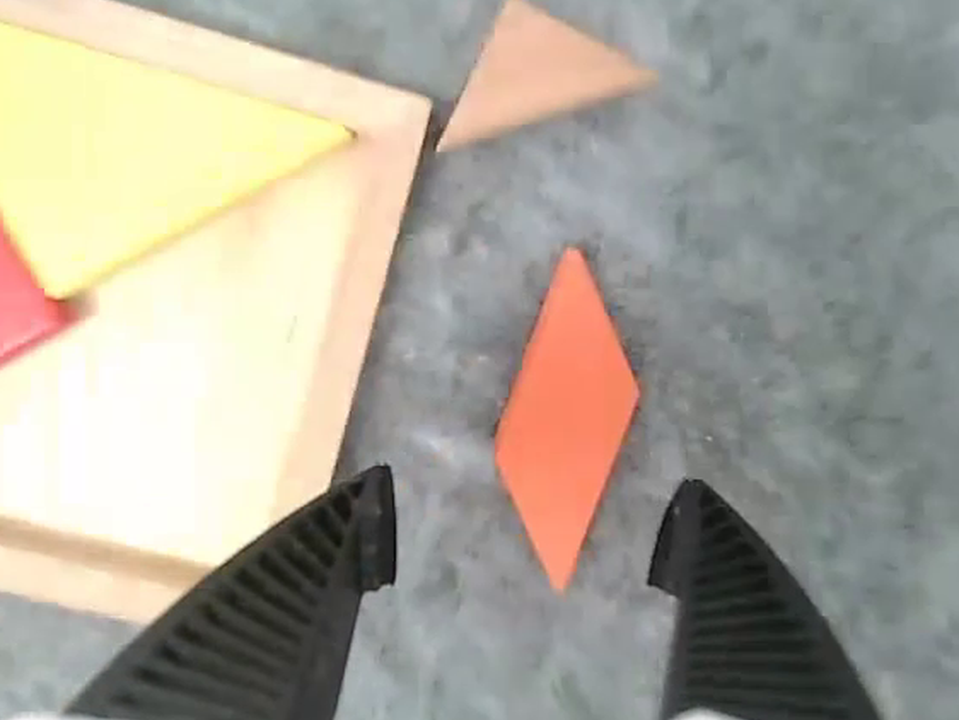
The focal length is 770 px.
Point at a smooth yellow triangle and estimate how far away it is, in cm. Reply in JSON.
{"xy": [101, 152], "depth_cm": 15.9}
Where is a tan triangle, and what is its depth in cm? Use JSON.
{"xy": [540, 70], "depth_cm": 15.8}
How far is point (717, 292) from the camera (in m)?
0.174
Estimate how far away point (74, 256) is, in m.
0.161
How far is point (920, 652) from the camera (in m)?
0.187
